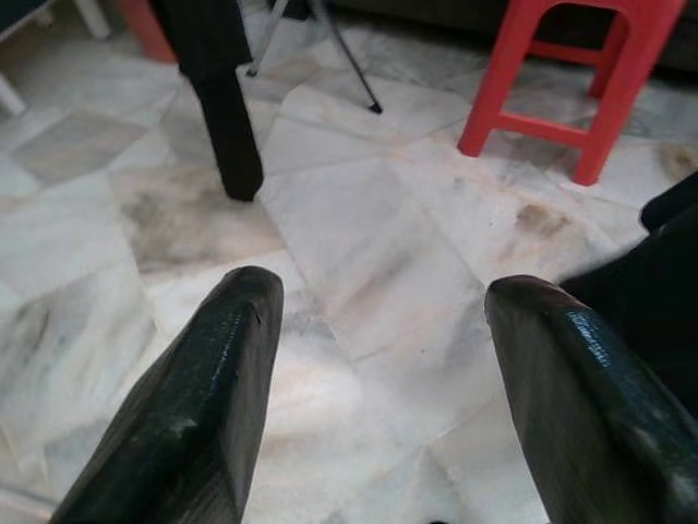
What's the depth of the spot at x=392, y=381 in this frame? (in inches) Use a full sentence.
In camera coordinates, the spot at x=392, y=381 has a depth of 31.5 inches.

Estimate the camera's range to the spot at x=98, y=171. (in inches) Tell me briefly.
The scene depth at the spot at x=98, y=171 is 41.7 inches.

Calculate the distance from the spot at x=98, y=171 to the spot at x=392, y=381. (in inches) Reply in plain English.
Straight-line distance, the spot at x=98, y=171 to the spot at x=392, y=381: 33.7 inches.

